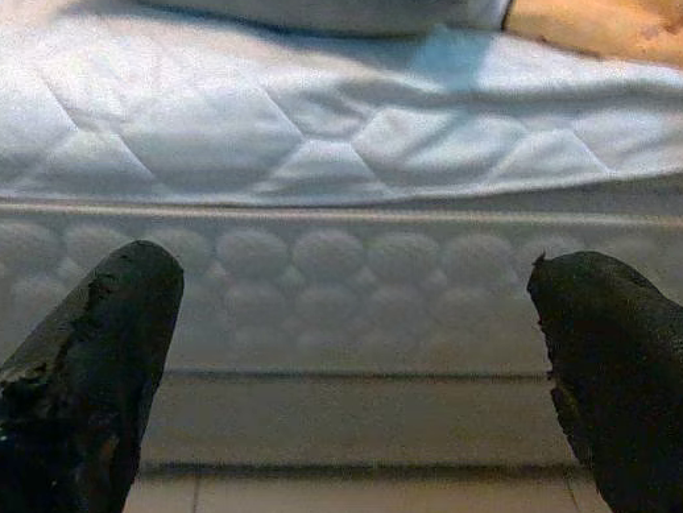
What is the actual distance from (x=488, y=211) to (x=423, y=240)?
0.061 meters

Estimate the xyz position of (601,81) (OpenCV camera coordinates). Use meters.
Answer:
(0.218, -0.147, 0.454)

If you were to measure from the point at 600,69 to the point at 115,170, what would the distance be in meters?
0.422

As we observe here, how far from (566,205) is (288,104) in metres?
0.254

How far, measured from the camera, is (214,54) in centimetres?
45.6

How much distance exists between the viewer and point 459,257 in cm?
49.8

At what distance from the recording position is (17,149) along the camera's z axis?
41.7 centimetres

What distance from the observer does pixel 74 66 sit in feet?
1.445

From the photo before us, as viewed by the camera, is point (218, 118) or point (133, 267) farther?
point (218, 118)

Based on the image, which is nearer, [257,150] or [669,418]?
[669,418]

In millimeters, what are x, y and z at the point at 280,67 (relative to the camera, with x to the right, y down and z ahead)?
(-52, -158, 444)

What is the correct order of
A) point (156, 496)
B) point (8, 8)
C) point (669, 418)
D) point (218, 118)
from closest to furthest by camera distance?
point (669, 418) < point (218, 118) < point (8, 8) < point (156, 496)

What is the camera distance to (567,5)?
1.641ft

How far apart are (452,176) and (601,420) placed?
1.262 ft

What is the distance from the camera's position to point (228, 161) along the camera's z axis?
0.430 meters

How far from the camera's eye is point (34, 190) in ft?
1.408

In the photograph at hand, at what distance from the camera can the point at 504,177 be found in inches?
18.00

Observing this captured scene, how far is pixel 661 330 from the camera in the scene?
0.238 ft

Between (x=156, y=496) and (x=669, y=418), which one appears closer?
(x=669, y=418)

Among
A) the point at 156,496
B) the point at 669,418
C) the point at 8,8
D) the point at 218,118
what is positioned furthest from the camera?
the point at 156,496

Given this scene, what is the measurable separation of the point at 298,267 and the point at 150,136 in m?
0.170

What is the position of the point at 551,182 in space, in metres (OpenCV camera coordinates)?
(0.176, -0.062, 0.458)

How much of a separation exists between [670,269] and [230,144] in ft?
1.386
